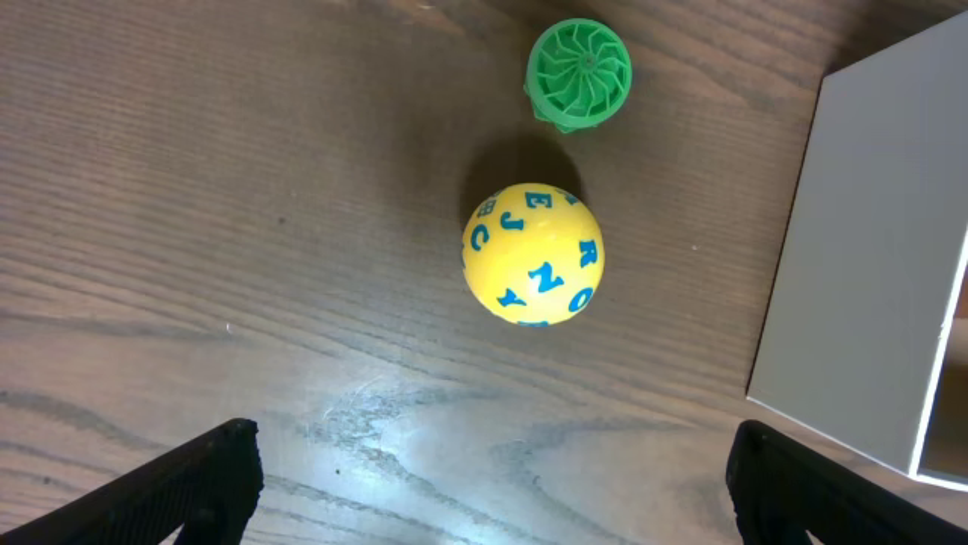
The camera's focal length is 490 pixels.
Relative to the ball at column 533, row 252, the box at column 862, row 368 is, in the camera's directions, 13.9cm to the right, 4.8cm down and 0.4cm forward.
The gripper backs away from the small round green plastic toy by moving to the left.
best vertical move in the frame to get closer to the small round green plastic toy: up
